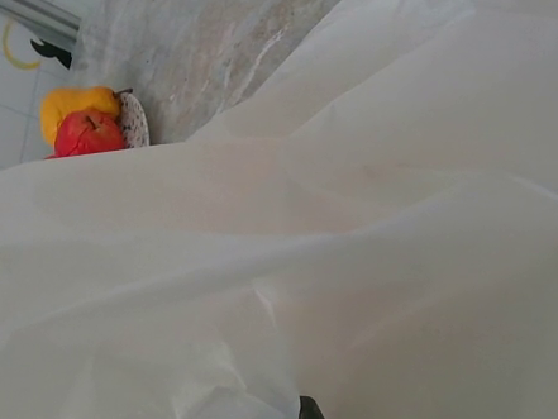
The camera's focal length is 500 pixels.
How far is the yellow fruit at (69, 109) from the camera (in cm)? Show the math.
Actual size ≈ 7.7 cm
Edge pixels: (41, 123), (112, 91)
Size in pixels = √((112 − 41)² + (123 − 91)²) = 78 px
Depth = focal length × actual size / size in pixels = 500 × 7.7 / 78 = 49.4 cm
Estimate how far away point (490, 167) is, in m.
0.192
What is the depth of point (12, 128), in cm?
72.5
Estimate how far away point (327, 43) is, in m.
0.273
